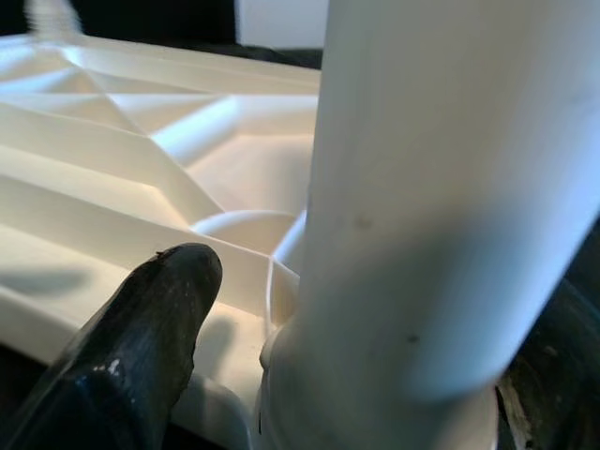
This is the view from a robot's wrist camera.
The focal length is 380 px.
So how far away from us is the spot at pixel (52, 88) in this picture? 10.8 in
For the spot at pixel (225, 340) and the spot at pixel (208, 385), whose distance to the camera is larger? The spot at pixel (225, 340)
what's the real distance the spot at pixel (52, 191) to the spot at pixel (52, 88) 6.6 in
